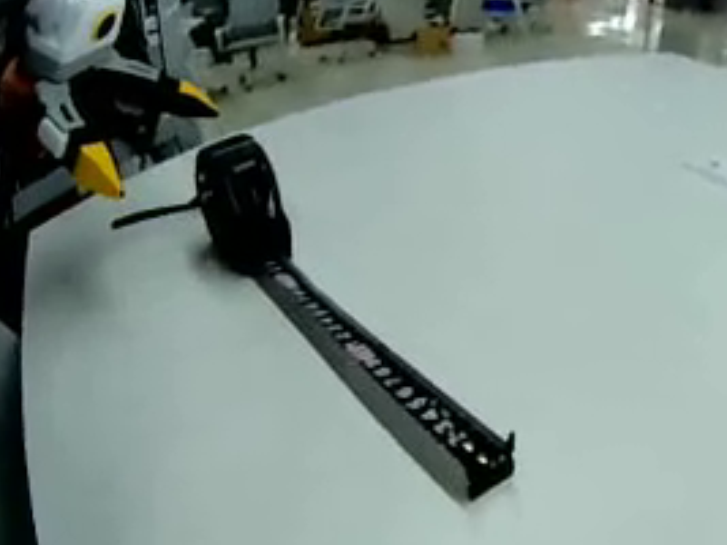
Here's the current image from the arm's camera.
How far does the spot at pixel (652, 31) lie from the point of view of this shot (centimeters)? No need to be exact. 431
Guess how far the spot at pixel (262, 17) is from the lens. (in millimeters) 4647
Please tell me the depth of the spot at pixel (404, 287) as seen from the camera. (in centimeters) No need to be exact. 35
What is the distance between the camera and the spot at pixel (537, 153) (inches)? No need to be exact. 20
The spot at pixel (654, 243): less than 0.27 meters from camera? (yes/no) no
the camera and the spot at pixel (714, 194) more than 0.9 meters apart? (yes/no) no
